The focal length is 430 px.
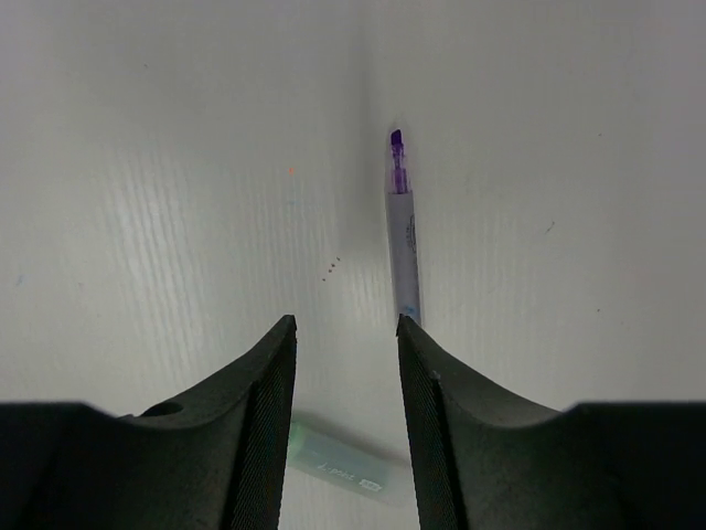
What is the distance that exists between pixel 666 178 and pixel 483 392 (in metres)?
0.185

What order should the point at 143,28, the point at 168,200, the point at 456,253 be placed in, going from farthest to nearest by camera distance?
the point at 456,253 → the point at 168,200 → the point at 143,28

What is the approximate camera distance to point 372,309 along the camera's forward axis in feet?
0.695

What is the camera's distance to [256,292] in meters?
0.203

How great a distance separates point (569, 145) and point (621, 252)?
64 millimetres

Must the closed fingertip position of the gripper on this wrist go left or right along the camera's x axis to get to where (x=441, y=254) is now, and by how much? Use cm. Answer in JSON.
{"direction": "right", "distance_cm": 4.5}

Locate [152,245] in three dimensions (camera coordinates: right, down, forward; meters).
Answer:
(-0.088, -0.009, 0.191)

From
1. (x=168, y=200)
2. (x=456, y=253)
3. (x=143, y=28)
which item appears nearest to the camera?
(x=143, y=28)

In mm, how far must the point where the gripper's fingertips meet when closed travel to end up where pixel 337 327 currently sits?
65

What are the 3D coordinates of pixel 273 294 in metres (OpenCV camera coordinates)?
(-0.037, 0.013, 0.204)

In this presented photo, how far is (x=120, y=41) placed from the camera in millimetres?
164

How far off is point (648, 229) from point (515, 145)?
0.277ft

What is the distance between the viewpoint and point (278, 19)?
16.6 centimetres

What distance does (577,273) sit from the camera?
0.709ft

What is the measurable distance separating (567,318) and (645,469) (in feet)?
0.701

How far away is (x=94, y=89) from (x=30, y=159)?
4.0 cm

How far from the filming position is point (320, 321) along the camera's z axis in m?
0.211

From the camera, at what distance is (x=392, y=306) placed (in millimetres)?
212

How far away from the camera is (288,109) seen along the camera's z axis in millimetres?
178

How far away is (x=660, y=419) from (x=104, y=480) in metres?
0.049

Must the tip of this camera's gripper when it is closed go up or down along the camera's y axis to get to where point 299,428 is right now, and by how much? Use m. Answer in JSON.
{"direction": "down", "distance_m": 0.064}

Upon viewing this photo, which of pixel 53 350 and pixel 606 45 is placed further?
pixel 53 350

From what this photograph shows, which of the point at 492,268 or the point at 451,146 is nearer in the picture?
the point at 451,146

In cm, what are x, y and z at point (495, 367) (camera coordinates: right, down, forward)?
(7.8, 5.4, 23.0)

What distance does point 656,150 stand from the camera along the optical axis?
19.9cm

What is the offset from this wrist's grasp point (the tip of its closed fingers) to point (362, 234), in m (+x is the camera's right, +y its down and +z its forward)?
(0.007, -0.035, 0.050)
